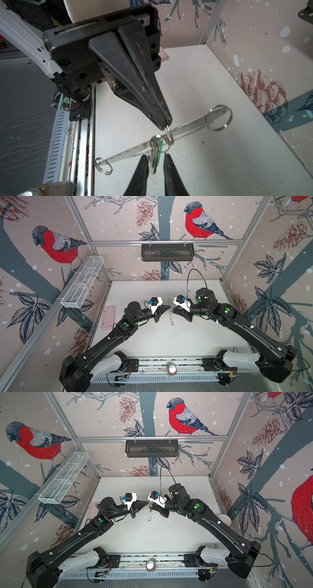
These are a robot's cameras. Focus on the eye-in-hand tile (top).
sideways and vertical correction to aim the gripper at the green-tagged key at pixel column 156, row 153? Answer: The move is 0.002 meters right and 0.005 meters up.
